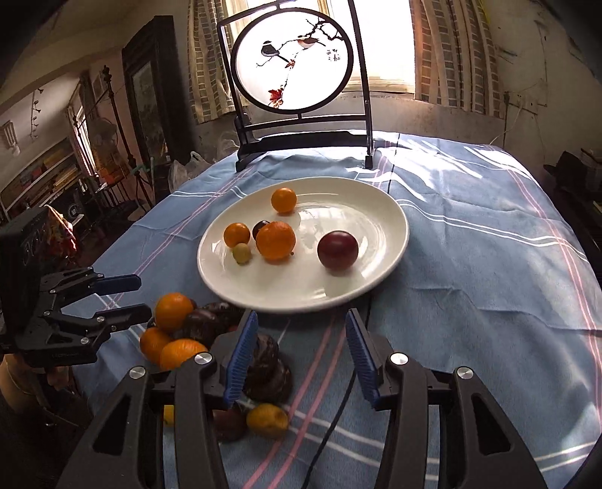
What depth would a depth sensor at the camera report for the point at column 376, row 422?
12.5 cm

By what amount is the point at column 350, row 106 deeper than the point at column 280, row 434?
89.0 cm

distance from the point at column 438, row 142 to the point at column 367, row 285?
64.2 cm

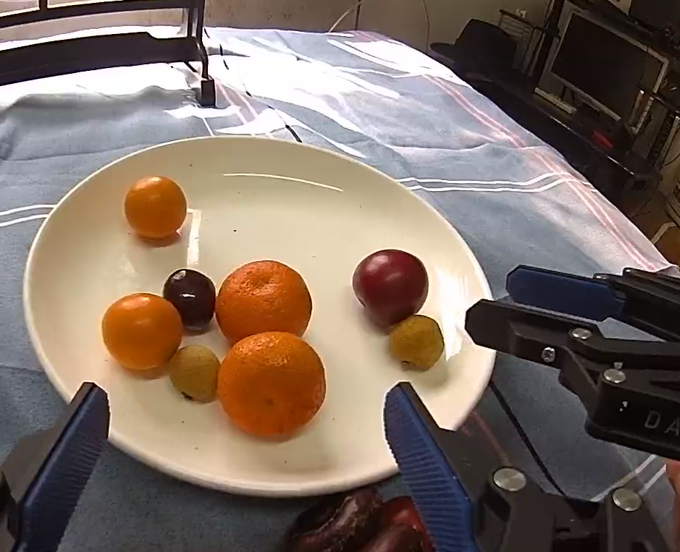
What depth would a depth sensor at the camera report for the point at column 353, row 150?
42.1 cm

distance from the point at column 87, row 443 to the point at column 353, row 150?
37.7 cm

